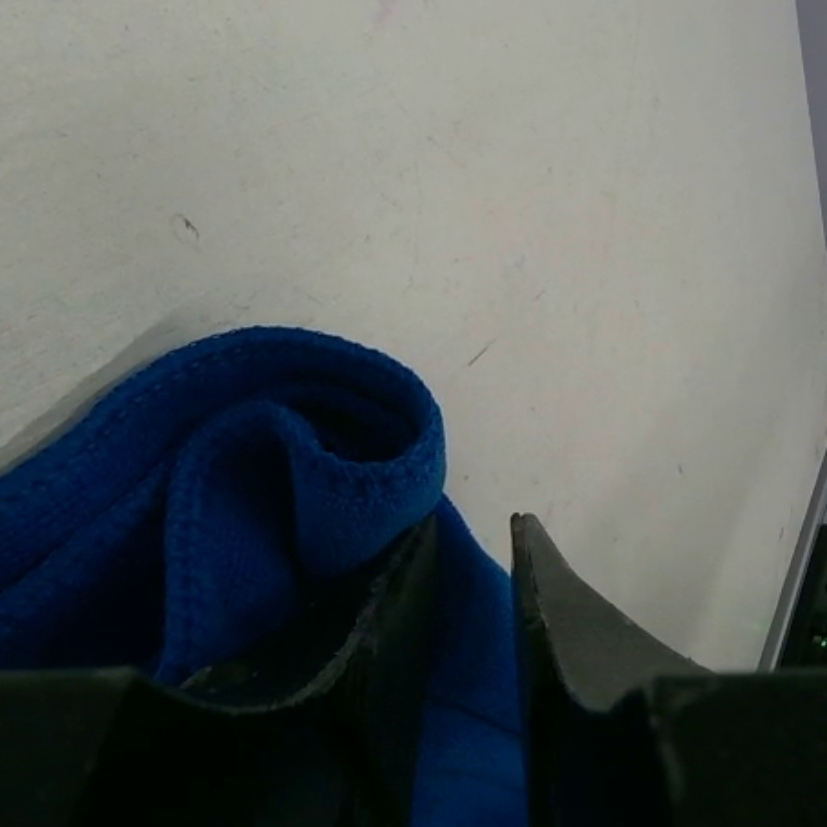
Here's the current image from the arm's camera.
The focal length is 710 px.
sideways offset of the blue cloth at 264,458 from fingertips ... Left 0.033 meters
